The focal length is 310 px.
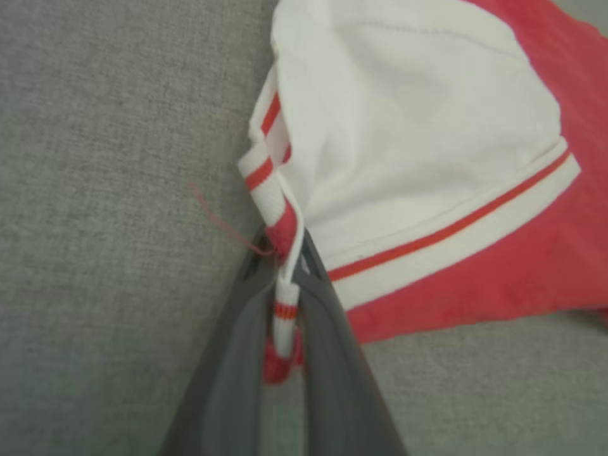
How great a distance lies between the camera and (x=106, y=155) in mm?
82

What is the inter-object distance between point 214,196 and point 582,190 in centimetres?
18.9

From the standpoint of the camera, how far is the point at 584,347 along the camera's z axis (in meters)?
0.147

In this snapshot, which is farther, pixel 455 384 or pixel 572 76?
pixel 572 76

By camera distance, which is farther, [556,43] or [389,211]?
[556,43]

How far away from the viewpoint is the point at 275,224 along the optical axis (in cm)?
8.8

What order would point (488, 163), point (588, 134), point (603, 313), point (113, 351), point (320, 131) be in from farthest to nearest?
point (588, 134), point (603, 313), point (488, 163), point (320, 131), point (113, 351)

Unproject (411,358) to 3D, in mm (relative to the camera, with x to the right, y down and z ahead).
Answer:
(36, 44, 109)

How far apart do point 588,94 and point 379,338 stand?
21.4cm

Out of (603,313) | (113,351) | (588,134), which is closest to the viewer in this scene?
(113,351)

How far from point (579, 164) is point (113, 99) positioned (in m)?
0.223

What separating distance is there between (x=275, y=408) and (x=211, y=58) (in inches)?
4.47

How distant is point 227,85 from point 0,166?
7.0 cm

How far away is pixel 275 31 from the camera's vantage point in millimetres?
105

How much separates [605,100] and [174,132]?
26.5cm

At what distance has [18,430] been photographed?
63 mm

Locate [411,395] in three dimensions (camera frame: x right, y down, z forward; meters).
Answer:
(0.035, 0.055, 0.107)

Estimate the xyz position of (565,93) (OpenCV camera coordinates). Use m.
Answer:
(0.154, -0.079, 0.188)

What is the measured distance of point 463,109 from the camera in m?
0.122

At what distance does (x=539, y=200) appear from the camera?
0.451ft

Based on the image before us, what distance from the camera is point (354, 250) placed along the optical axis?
0.347 ft

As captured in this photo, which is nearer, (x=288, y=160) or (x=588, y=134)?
(x=288, y=160)

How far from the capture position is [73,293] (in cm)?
7.2
